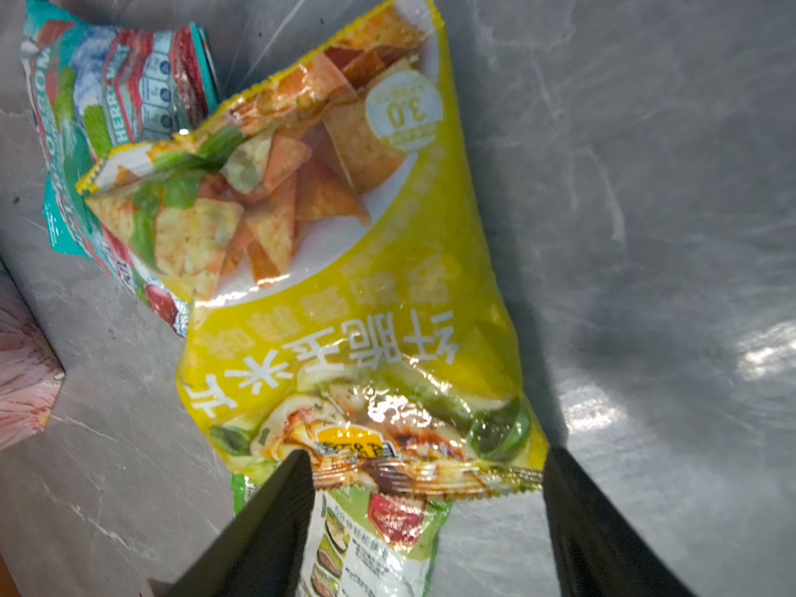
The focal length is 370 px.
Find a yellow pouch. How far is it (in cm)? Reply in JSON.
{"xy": [297, 214], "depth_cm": 9.2}
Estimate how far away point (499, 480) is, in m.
0.117
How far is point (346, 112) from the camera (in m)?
0.096
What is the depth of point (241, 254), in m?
0.093
